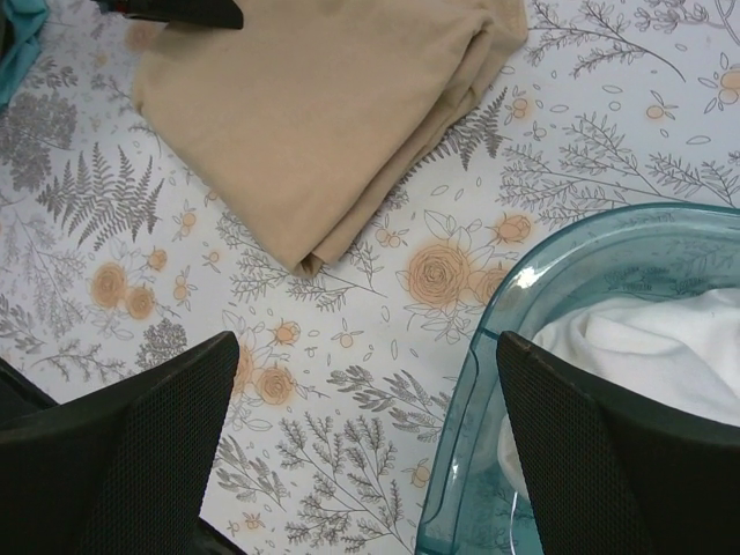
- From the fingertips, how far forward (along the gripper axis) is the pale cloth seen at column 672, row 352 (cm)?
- Approx. 2.2 centimeters.
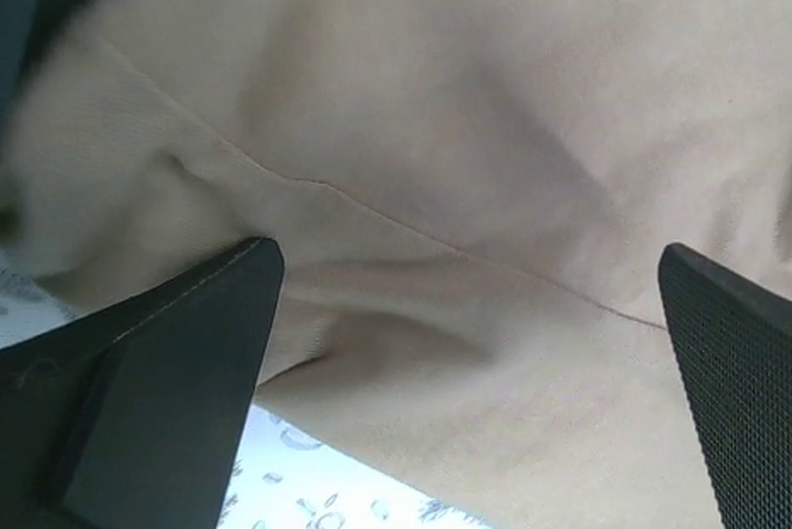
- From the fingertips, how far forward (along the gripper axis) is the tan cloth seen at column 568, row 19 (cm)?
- Approx. 4.0 centimeters.
